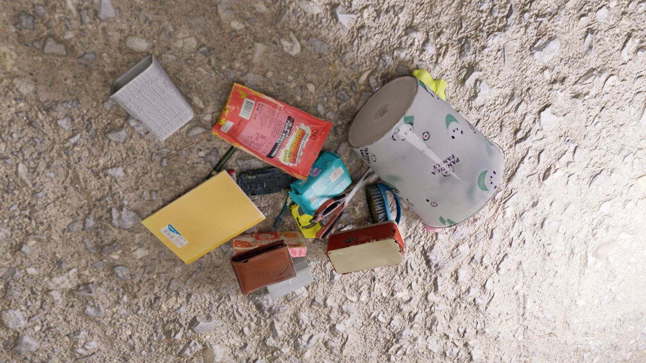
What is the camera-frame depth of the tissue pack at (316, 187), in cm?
97.0
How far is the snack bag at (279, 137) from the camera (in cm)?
88.4
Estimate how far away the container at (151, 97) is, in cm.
80.6
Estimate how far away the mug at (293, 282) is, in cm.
106.6
